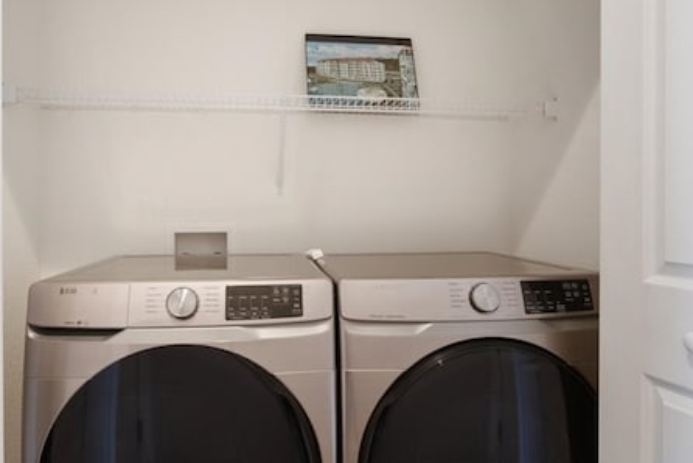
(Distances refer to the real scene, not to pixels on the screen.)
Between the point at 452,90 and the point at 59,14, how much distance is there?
1.40 meters

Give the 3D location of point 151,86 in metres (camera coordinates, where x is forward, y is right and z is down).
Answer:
(1.57, -0.67, -0.50)

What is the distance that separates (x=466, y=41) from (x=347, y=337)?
1.28m

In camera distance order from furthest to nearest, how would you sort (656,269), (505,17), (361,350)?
(505,17) > (361,350) > (656,269)

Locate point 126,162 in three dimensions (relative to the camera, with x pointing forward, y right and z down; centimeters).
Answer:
(156, -75, -24)

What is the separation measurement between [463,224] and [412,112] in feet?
1.49

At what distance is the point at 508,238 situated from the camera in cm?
186

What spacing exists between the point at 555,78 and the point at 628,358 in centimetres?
107

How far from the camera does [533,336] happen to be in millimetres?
1103

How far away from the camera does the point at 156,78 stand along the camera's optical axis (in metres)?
1.57

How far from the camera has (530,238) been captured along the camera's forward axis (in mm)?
1773

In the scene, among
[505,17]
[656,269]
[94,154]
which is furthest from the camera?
[505,17]

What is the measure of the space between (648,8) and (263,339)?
0.93 metres

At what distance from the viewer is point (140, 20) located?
5.10ft

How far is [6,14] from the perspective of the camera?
1.26m

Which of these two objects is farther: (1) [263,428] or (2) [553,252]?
(2) [553,252]

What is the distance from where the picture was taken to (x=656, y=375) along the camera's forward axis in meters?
0.87

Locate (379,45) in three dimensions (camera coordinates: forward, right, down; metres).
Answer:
(1.68, 0.11, -0.65)

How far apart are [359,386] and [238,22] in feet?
4.18

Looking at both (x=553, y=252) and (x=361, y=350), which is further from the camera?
(x=553, y=252)

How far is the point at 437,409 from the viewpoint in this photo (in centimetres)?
109

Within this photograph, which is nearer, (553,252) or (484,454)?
(484,454)

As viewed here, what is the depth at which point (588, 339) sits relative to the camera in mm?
1131
